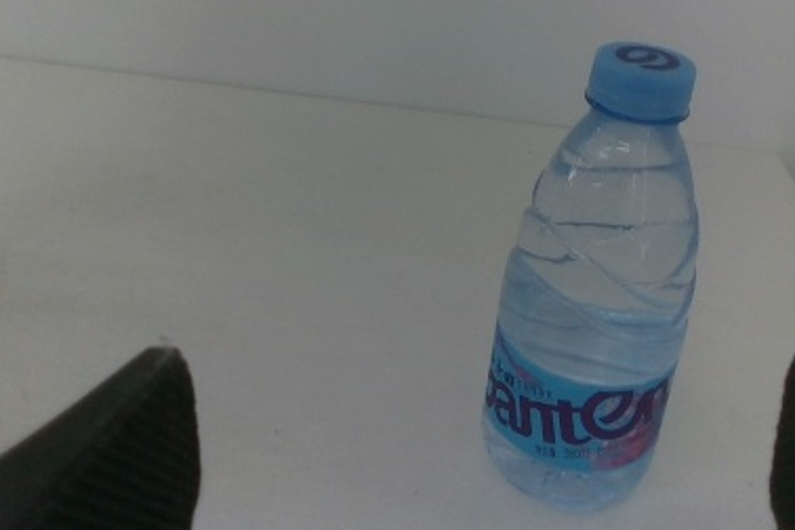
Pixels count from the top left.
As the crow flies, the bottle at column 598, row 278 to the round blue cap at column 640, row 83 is 66 millimeters.
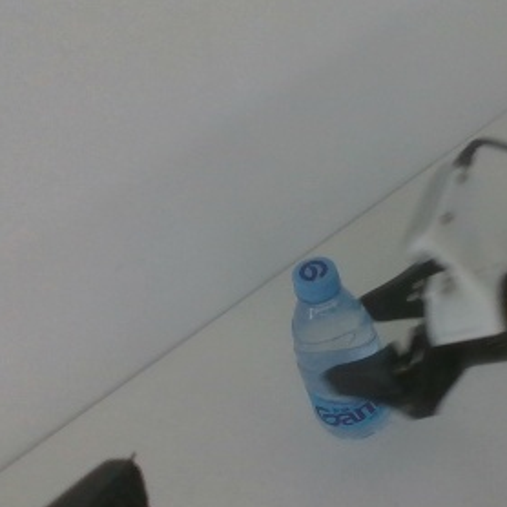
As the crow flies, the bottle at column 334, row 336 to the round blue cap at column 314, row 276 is 46 millimeters.
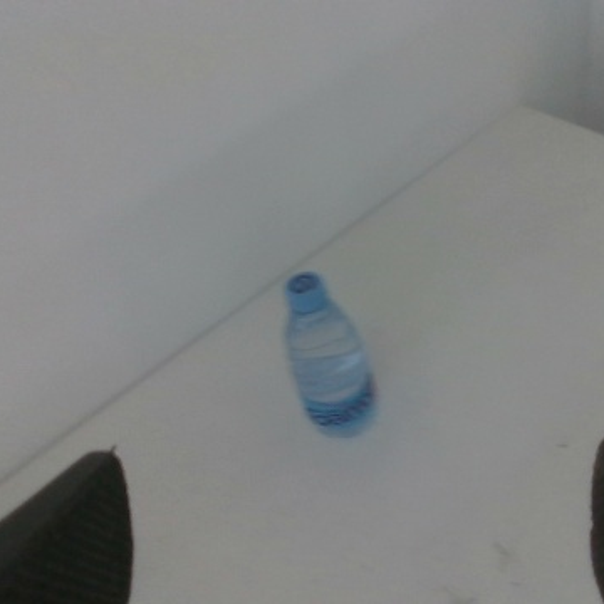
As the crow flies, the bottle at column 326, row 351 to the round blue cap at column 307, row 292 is 57 millimeters.
